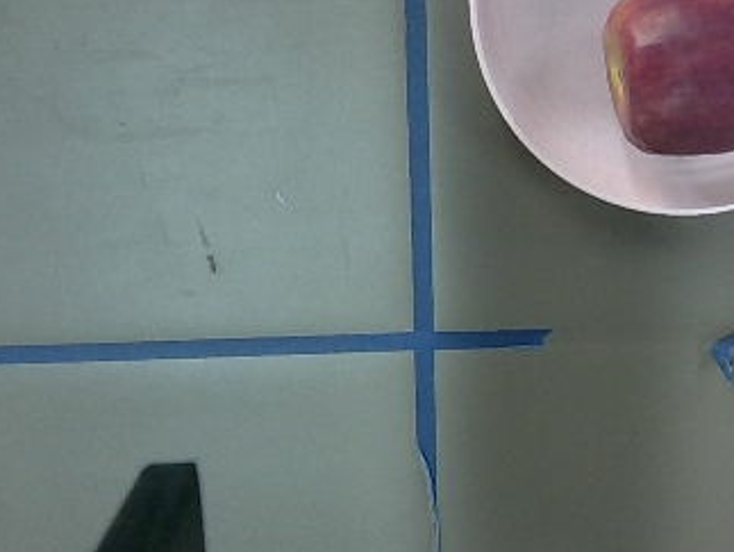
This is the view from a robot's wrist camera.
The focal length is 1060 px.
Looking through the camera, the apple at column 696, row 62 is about 0.396 m away.
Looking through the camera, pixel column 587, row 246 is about 0.506 m away.
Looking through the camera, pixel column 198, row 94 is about 0.488 m away.
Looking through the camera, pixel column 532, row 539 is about 0.565 m away.
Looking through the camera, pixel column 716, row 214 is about 0.497 m away.
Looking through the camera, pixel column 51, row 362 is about 0.539 m away.
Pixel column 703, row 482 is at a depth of 0.549 m.
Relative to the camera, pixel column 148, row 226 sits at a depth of 0.512 m.
